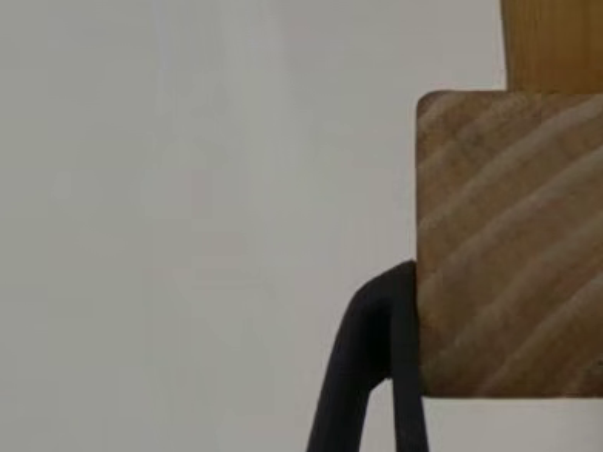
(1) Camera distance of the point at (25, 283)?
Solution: 27.8 cm
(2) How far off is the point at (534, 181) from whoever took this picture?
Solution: 11.0 cm
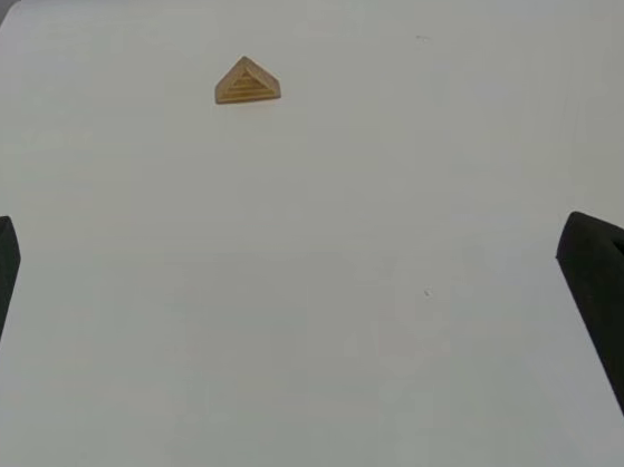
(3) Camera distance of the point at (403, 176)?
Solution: 46.2 cm
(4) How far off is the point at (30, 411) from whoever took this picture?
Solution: 33.5 cm
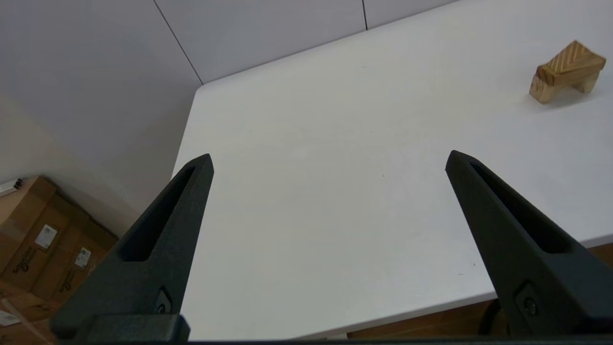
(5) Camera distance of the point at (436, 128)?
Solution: 42.2 cm
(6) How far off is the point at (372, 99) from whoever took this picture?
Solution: 50.4 cm
